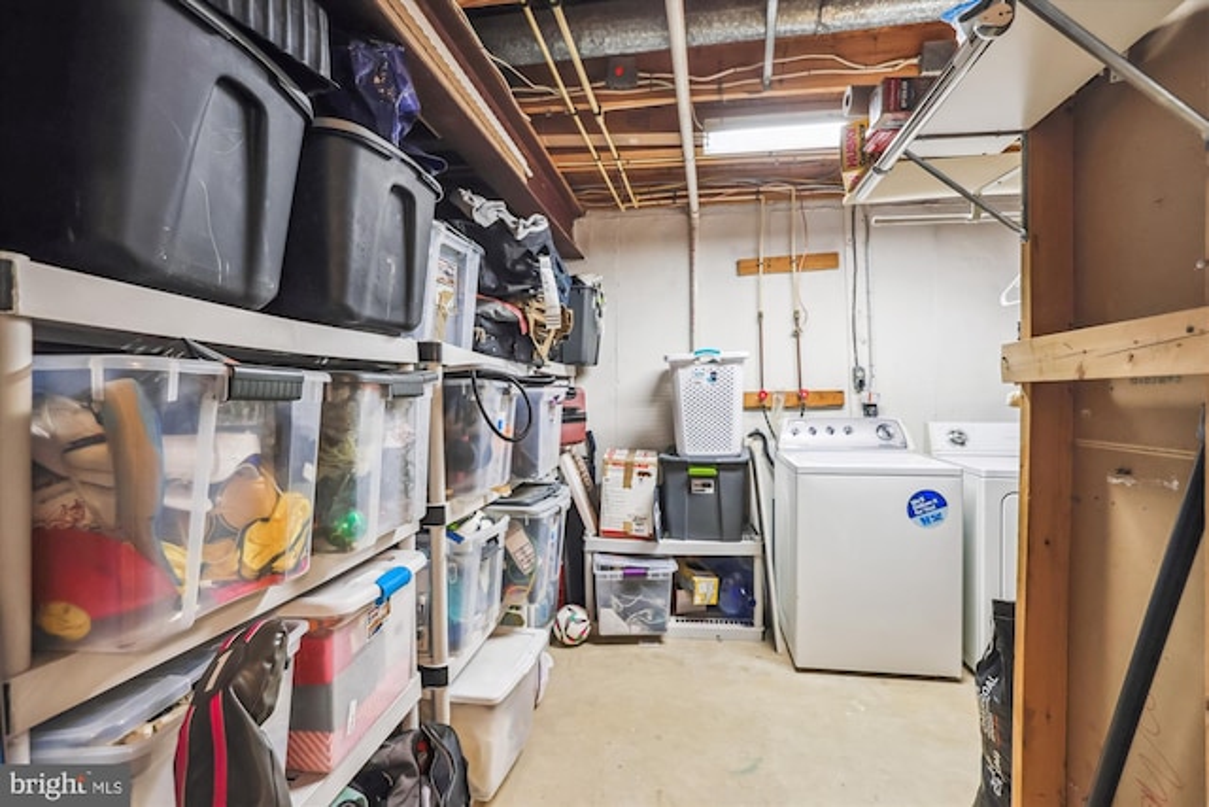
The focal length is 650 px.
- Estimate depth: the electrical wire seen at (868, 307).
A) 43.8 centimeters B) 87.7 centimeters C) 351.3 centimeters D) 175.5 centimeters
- C)
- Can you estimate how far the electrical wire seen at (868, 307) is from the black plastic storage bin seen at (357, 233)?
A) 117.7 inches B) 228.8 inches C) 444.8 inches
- A)
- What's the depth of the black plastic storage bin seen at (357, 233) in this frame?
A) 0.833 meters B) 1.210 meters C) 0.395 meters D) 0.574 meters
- B)
